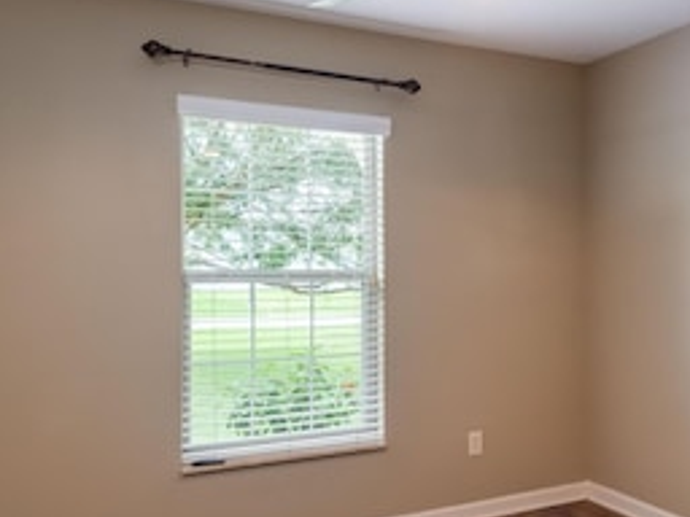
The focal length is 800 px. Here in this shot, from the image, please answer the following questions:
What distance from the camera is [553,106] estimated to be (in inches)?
165

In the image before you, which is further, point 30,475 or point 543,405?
point 543,405

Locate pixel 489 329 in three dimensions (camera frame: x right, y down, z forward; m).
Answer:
(0.76, 0.37, 4.04)

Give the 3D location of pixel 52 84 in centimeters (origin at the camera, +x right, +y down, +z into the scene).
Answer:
(-108, -67, 337)

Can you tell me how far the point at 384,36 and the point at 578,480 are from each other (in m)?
2.55

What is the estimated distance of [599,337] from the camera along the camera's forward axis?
13.5ft

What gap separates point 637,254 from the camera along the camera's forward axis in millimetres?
3824

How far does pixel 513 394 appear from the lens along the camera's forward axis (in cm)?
408

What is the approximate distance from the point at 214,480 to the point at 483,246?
166cm

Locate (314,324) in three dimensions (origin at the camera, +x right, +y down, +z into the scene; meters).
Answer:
(-0.11, 0.30, 3.75)

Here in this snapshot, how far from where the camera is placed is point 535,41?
12.8 ft

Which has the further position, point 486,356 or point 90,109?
point 486,356

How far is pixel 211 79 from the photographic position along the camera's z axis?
3.56 metres

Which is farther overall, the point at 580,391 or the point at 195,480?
the point at 580,391

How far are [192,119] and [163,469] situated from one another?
4.79ft

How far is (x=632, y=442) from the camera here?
387 centimetres

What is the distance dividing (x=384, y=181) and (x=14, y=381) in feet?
5.60

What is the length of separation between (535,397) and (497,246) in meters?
0.83

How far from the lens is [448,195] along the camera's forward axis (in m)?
3.96

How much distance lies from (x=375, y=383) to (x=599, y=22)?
2.00 m

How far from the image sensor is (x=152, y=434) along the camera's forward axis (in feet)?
11.4
